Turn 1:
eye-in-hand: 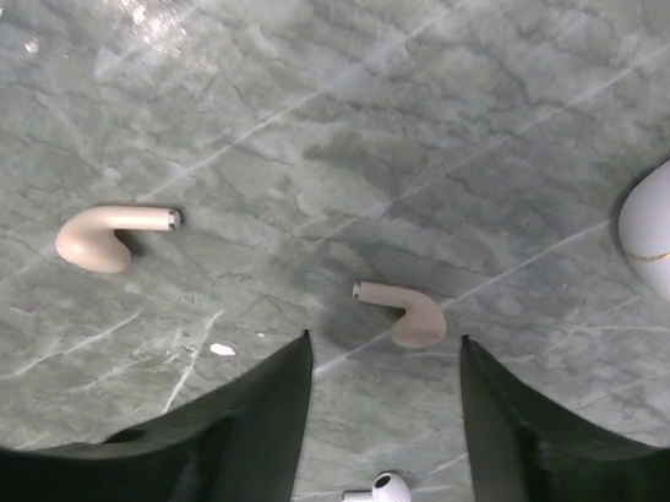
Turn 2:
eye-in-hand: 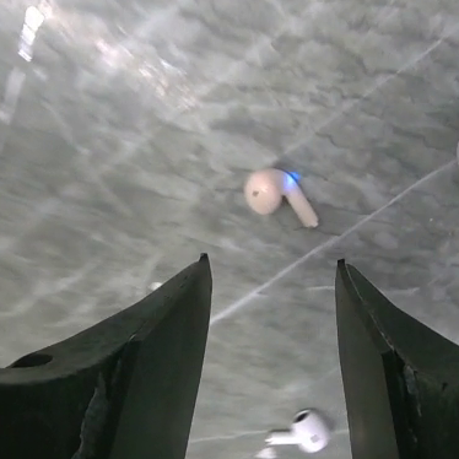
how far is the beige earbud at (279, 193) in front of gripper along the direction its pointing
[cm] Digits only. 4.1
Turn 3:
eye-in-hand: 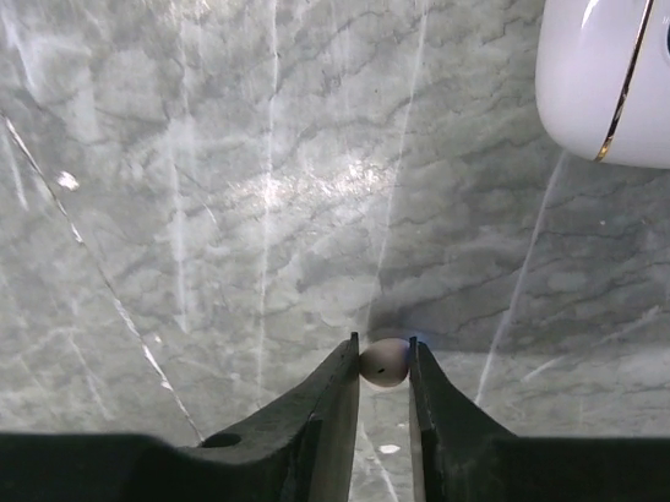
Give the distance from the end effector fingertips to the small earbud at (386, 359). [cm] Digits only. 0.3
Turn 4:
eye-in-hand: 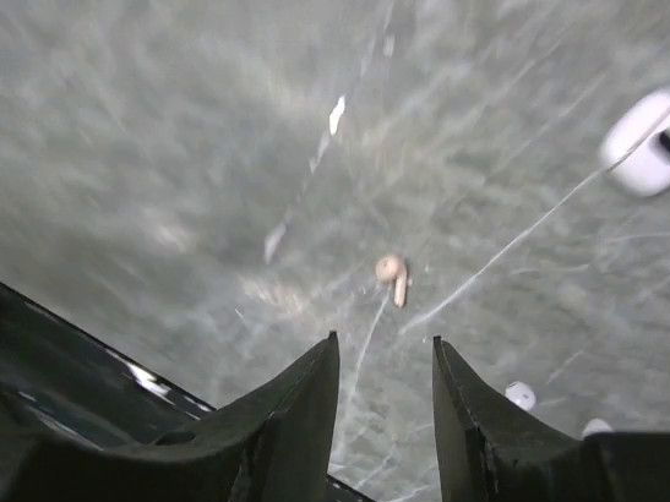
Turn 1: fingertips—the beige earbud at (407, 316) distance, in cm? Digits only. 1.6
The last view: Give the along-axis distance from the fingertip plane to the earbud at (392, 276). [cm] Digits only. 11.6
